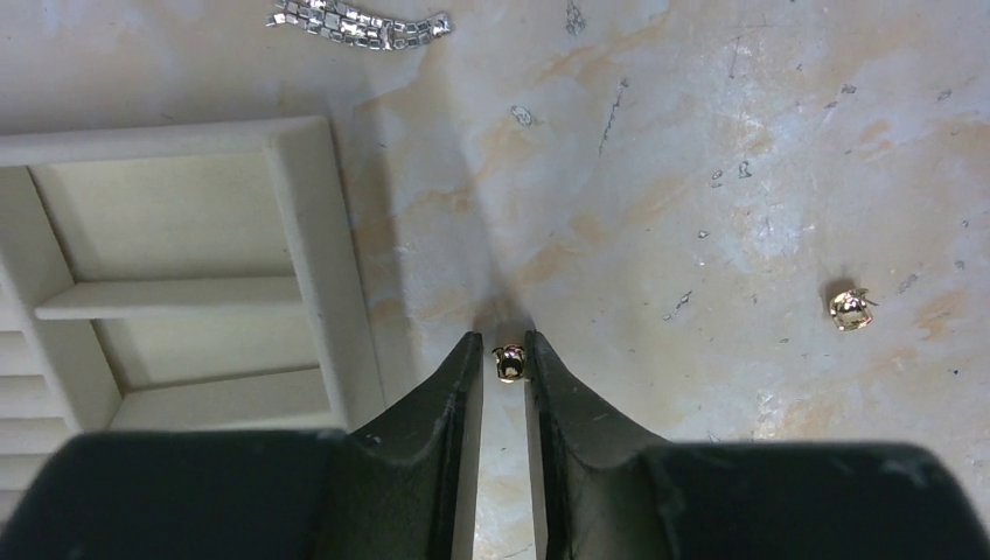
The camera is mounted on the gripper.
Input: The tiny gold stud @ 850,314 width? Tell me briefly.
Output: The physical width of the tiny gold stud @ 850,314 comes out to 1.1 centimetres.
